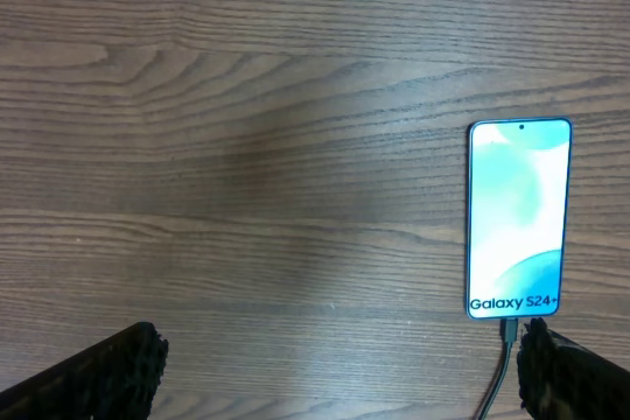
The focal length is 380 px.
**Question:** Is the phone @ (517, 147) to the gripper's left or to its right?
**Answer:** Right.

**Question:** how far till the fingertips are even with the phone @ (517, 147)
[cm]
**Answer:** Approximately 19.8 centimetres.

